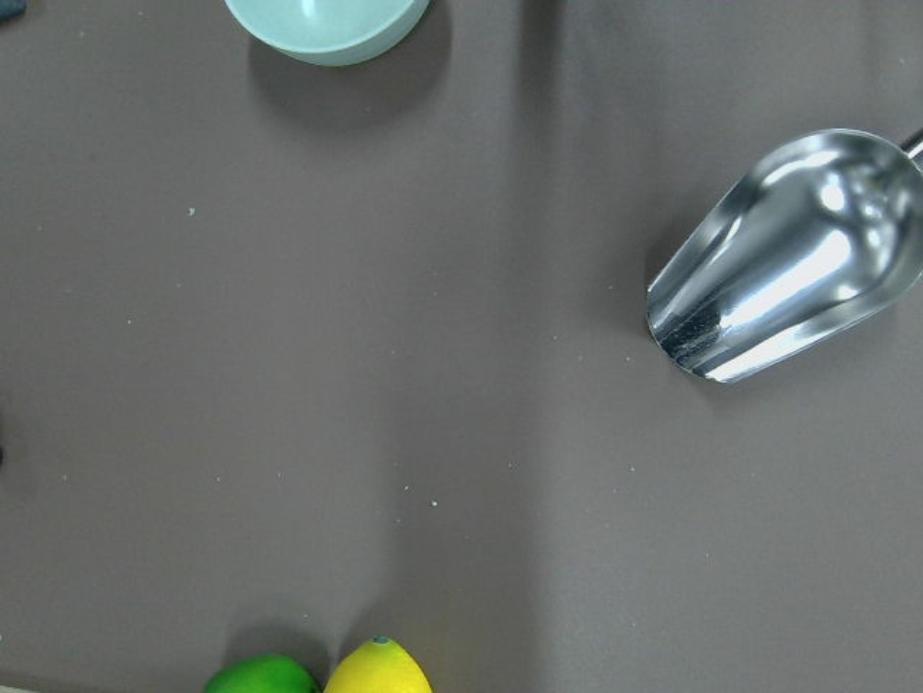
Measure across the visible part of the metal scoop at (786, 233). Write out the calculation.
Real span ≈ 9.7 cm
Edge pixels: (753, 166), (837, 334)
Span in the image = √((837 - 753)² + (334 - 166)²) = 188 px
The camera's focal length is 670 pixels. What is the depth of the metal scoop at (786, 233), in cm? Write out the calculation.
Distance from the camera = focal length × real span / span in the image = 670 × 9.7 / 188 = 34.6 cm
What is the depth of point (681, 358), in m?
0.373
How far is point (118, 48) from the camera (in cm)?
45.7
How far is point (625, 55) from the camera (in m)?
0.399
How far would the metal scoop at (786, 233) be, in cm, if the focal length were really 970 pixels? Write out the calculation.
Distance from the camera = focal length × real span / span in the image = 970 × 9.7 / 188 = 50.0 cm
